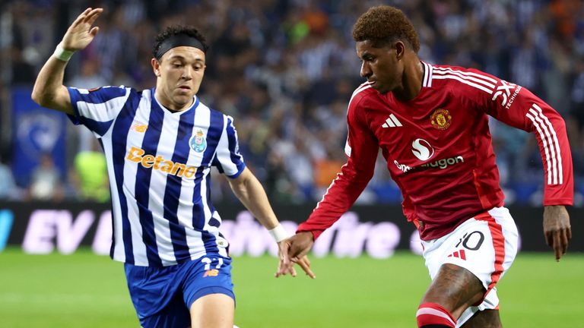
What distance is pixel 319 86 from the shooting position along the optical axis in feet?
115

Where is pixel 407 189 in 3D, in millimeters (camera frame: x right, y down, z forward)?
(710, 156, 11023)

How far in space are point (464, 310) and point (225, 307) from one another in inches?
56.2

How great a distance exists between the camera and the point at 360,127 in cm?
1116

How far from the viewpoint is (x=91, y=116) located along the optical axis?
10.9 metres

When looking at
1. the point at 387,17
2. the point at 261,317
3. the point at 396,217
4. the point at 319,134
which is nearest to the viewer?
the point at 387,17

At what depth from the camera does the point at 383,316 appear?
1873 centimetres

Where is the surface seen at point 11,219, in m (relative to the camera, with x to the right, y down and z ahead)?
(-4.59, 0.90, 29.41)

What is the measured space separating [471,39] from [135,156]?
2543 cm

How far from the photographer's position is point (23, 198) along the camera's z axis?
3209 centimetres

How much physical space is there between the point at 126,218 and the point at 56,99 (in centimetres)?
91

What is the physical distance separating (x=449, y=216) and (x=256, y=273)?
14.6 meters

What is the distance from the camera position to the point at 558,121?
9953 millimetres

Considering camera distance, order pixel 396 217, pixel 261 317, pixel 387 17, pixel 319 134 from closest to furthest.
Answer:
pixel 387 17 < pixel 261 317 < pixel 396 217 < pixel 319 134

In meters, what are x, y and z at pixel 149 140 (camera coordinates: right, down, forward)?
(-0.88, -0.14, 11.10)

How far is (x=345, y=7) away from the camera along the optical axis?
129 ft

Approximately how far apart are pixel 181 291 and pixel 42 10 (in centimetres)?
2894

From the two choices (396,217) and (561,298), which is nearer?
(561,298)

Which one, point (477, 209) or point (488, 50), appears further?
point (488, 50)

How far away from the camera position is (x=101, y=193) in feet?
105

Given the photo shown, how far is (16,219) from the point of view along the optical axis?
29.4 meters

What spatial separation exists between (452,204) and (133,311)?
9.25 meters

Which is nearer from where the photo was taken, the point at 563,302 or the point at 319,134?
the point at 563,302
